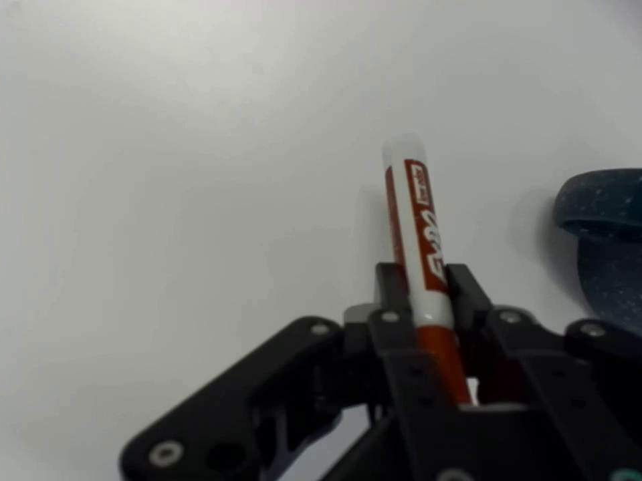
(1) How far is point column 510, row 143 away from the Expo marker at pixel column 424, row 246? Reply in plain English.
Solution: 135 millimeters or so.
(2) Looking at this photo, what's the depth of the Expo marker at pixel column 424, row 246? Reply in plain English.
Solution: It's about 164 millimeters away.
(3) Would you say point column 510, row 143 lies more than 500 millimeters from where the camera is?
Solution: No.
